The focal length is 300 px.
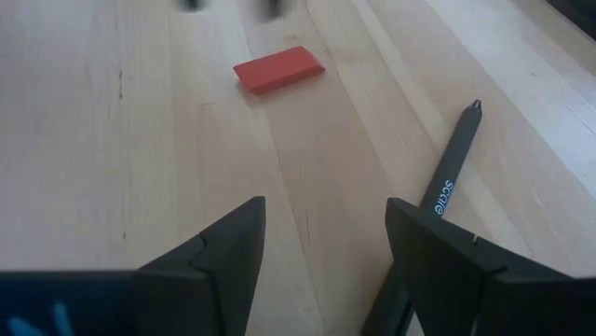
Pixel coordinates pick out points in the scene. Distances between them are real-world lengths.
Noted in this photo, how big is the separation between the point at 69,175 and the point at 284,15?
6.37 inches

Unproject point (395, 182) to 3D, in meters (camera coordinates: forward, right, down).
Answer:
(0.142, 0.046, 0.007)

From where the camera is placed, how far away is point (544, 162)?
153mm

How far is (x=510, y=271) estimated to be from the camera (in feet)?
0.201

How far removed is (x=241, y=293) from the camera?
0.084 metres

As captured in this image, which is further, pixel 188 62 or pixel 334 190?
pixel 188 62

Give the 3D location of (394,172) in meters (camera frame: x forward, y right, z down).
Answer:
(0.145, 0.046, 0.002)

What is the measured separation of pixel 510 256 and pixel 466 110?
119 millimetres

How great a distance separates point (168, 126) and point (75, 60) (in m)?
0.079

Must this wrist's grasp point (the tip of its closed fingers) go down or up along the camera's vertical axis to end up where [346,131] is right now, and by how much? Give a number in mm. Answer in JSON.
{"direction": "up", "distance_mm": 37}

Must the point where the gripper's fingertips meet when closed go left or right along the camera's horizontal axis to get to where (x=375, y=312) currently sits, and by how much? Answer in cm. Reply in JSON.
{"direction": "right", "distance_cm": 1.8}

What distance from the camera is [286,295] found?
0.112 metres

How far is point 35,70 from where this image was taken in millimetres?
168

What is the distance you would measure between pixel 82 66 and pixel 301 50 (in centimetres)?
12.6

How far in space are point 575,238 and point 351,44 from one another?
0.155 m

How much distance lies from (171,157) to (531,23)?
0.865 feet

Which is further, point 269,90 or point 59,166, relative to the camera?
point 269,90

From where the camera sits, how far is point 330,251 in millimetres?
122

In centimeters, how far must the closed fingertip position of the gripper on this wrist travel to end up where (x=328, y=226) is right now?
2.0

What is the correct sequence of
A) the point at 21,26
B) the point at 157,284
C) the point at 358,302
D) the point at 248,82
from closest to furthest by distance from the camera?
the point at 157,284
the point at 358,302
the point at 248,82
the point at 21,26

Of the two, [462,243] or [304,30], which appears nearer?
[462,243]

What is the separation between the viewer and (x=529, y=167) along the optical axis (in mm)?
151

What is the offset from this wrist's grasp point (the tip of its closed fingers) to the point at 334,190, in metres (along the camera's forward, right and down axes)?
(0.029, 0.006, -0.008)

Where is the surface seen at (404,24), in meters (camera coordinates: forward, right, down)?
(0.213, 0.076, -0.100)

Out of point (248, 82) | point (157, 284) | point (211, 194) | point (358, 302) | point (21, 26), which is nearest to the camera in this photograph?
point (157, 284)

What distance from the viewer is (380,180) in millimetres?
142

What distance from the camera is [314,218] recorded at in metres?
0.130
